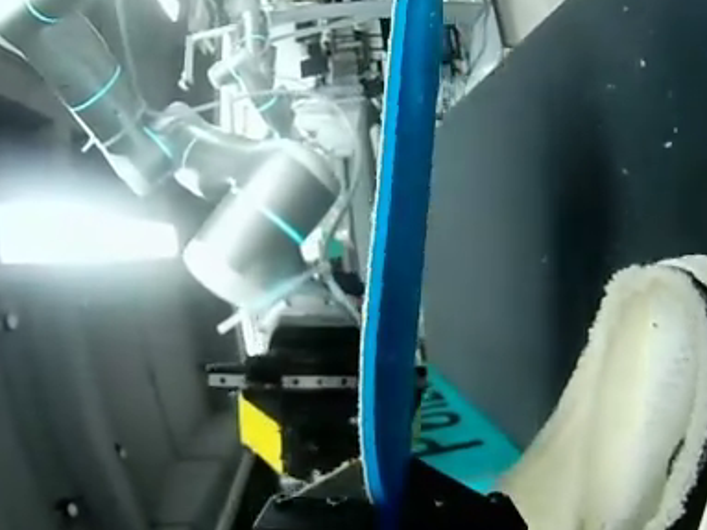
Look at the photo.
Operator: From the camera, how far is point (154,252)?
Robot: Roughly 288.7 cm.
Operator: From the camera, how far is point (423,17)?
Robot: Roughly 7.4 cm.
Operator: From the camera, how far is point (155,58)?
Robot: Roughly 393.7 cm.
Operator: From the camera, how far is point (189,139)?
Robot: Roughly 51.0 cm.
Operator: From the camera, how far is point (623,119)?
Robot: Roughly 15.3 cm.
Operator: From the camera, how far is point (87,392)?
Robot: Roughly 268.2 cm.
